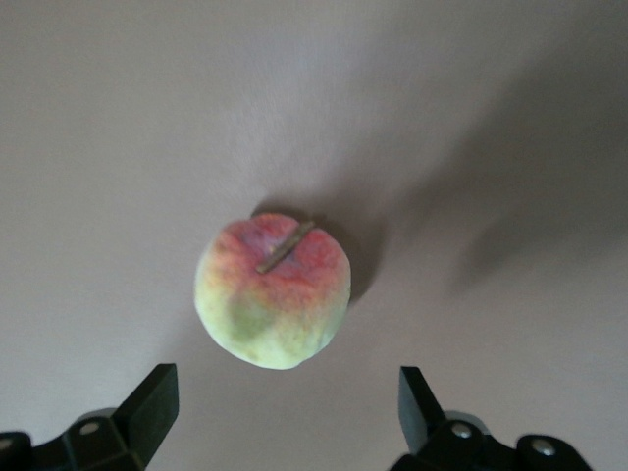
100 mm of clearance, enough for the peach? Answer in JSON.

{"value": true}

